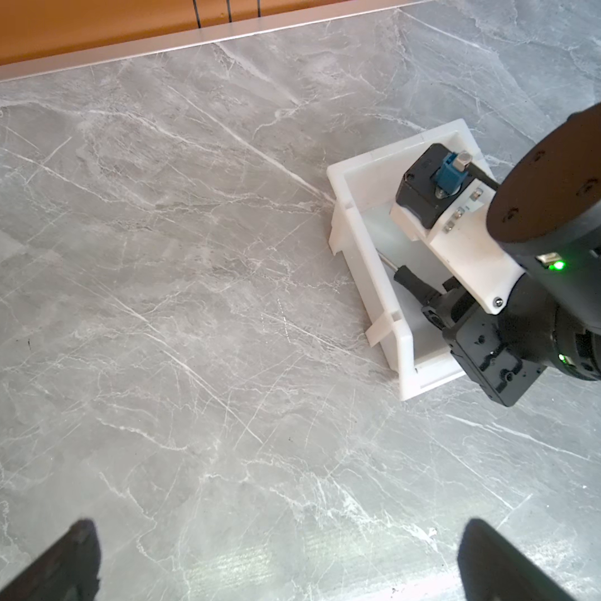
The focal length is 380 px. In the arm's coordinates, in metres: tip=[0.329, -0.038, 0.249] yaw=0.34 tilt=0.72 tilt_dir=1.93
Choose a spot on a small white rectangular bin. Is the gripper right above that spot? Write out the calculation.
Small white rectangular bin: pixel (367, 177)
Going straight down, the gripper lands at: (283, 465)
Error right in the image ≈ 0.072 m
Error up in the image ≈ 0.218 m
Image right, in the arm's axes = (cos(yaw), sin(yaw)) = (cos(0.34), sin(0.34)) = (0.943, 0.333)
Image up, in the arm's axes = (-sin(yaw), cos(yaw)) = (-0.333, 0.943)
Move = error right · image right + error up · image up = 0.072 · (0.943, 0.333) + 0.218 · (-0.333, 0.943) = (-0.005, 0.230) m
Goal = tip + move = (0.329, -0.038) + (-0.005, 0.230) = (0.324, 0.192) m
Length of the move = √((-0.005)² + 0.230²) = 0.230 m
Lined up (within 0.02 m)? 0.230 ≥ 0.02, so no
